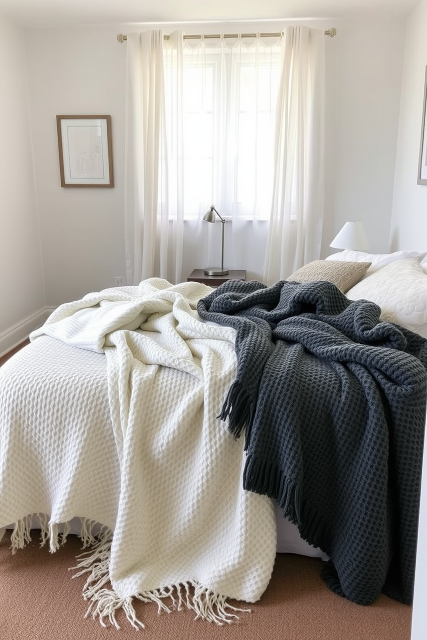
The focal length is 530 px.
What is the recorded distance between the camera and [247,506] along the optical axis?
156cm

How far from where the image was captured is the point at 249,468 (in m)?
1.54

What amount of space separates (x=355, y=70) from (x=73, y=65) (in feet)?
6.93

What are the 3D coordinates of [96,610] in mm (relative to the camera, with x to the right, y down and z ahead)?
(-338, 841, 1523)

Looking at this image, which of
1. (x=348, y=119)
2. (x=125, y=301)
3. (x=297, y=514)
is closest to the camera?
(x=297, y=514)

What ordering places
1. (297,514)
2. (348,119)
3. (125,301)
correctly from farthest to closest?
(348,119) > (125,301) > (297,514)

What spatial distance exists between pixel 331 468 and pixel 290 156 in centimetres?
288

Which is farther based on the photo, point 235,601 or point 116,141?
point 116,141

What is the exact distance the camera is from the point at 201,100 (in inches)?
156

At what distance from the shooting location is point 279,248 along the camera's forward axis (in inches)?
161

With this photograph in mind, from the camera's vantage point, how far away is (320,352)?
5.61ft

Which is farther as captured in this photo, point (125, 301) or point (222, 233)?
point (222, 233)

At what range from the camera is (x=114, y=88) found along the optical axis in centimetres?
402

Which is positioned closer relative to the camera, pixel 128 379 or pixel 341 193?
pixel 128 379

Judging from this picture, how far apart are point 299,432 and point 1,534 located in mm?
1089

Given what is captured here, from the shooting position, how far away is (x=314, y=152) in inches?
153

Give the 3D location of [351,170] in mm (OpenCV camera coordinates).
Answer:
(1053, -1138, 4012)

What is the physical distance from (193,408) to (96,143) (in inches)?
123

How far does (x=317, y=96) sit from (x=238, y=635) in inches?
137

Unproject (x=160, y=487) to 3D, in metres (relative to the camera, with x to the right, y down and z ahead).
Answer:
(-0.17, 0.53, 1.67)

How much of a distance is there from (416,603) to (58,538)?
4.54 ft

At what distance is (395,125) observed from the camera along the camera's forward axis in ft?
12.8

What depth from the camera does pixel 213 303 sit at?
2.20 m
